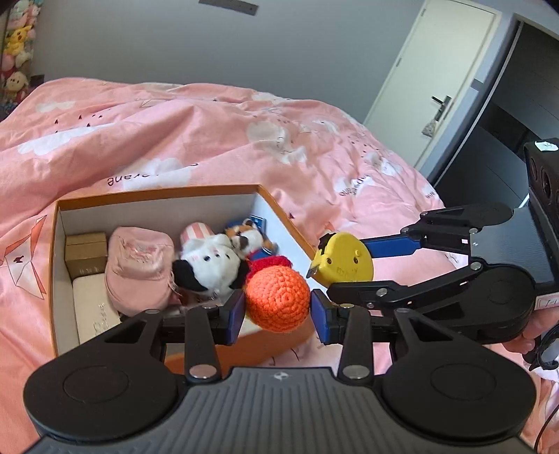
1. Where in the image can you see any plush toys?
(206, 260)
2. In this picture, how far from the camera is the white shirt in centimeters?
not in frame
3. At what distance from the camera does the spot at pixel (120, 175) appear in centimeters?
39.7
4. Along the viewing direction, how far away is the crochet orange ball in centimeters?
13.7
